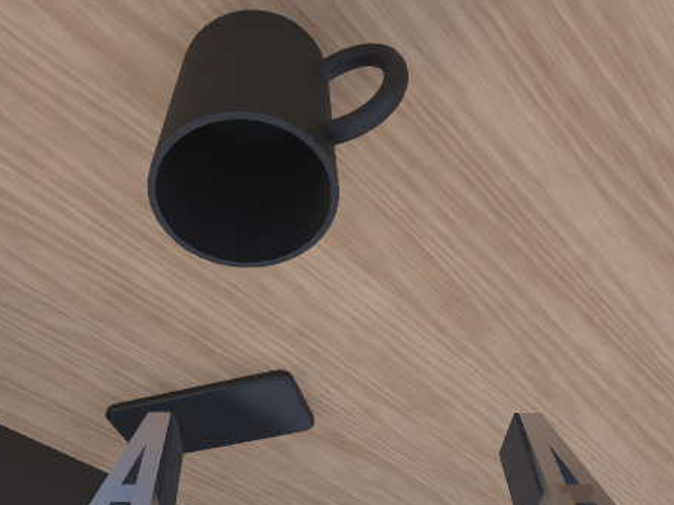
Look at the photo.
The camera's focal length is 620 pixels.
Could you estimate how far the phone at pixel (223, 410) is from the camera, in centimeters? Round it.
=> ~48 centimeters
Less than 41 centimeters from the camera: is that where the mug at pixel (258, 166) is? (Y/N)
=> Y
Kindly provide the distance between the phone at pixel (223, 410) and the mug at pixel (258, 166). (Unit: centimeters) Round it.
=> ~24 centimeters
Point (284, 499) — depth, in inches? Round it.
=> ~23 inches
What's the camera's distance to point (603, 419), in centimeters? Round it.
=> ~53 centimeters
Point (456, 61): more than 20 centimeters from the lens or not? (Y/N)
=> Y
